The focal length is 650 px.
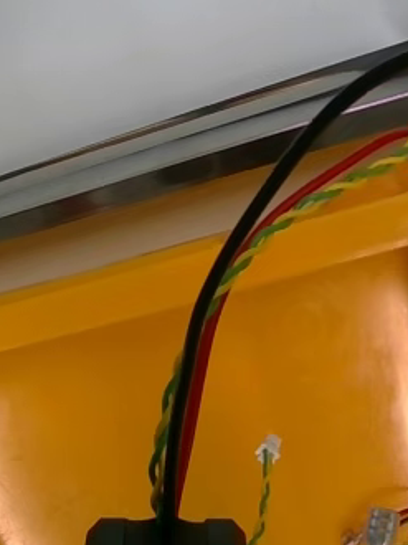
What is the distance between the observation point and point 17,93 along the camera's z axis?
0.24 meters

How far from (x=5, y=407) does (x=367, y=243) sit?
188 mm

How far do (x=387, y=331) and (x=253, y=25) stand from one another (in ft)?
0.45

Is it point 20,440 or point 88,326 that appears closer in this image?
point 88,326

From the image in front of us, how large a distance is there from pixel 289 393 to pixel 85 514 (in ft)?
0.39

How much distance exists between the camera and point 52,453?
309 mm

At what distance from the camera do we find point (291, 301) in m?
0.28

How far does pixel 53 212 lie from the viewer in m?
0.23

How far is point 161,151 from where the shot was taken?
238 mm

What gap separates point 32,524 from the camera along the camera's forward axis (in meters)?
0.33

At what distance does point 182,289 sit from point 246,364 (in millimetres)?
94

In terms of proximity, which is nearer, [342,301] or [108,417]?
[342,301]

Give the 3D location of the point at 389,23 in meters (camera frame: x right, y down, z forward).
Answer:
(0.067, -0.090, 0.232)

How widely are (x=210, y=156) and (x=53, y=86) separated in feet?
0.23

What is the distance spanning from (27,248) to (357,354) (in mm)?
148

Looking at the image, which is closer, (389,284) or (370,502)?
(389,284)

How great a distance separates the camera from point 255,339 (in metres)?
0.28

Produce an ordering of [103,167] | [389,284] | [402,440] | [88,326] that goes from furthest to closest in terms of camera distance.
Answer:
[402,440] > [389,284] > [103,167] > [88,326]

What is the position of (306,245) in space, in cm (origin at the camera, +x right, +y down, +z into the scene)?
(3.1, -0.8, 19.8)

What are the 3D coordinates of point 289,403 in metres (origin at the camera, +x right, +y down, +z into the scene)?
(0.037, 0.057, 0.295)

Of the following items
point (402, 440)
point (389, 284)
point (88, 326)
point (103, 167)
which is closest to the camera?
point (88, 326)

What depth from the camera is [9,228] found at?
238 mm

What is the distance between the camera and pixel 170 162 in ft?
0.75
